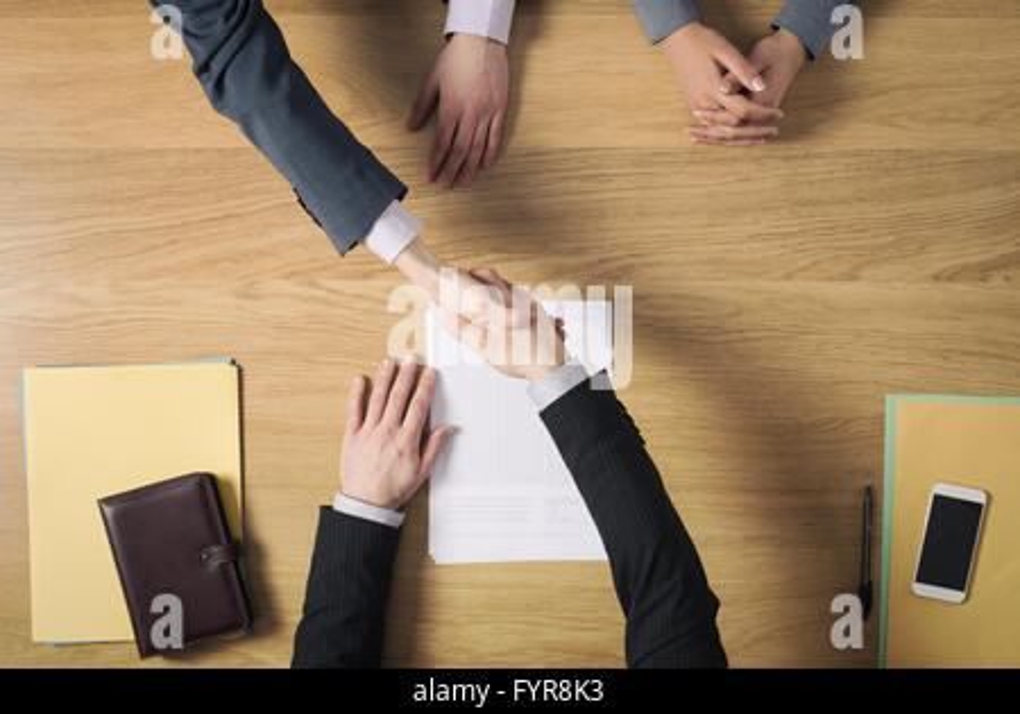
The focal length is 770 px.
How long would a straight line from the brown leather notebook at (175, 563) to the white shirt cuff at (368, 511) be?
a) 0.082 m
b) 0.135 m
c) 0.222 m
c)
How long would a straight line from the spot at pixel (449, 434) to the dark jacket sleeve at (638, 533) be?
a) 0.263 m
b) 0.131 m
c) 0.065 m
a)
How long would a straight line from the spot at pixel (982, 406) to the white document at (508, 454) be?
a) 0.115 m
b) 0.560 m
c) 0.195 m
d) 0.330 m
b)
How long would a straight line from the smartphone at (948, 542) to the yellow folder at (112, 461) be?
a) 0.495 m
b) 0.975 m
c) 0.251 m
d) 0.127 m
b)
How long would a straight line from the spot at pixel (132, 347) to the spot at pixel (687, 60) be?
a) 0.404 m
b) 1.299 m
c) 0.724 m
c)
